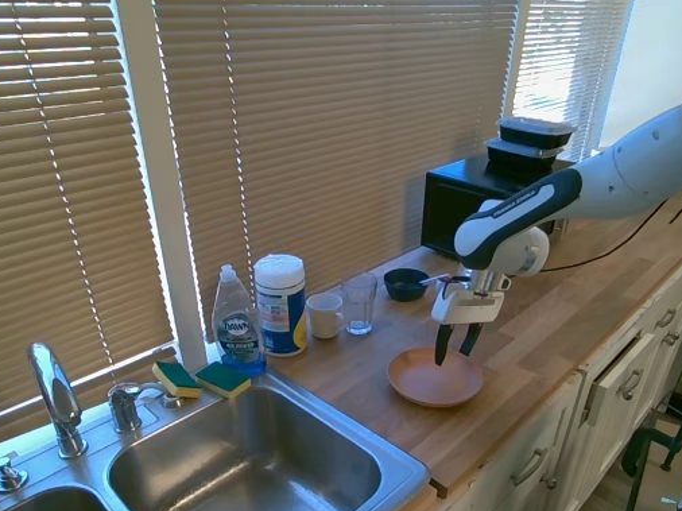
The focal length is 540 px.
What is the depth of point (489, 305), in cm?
114.3
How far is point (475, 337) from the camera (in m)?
1.168
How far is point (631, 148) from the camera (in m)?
0.739
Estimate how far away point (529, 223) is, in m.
0.853
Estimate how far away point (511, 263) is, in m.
0.956
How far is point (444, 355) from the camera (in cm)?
111.6
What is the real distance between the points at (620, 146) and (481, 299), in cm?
42.3
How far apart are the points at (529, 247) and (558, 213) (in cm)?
13.4
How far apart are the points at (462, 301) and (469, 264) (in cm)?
13.9
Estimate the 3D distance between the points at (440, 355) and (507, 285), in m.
0.204
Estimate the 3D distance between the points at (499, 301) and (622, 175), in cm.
43.3
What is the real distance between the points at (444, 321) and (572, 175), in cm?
36.2
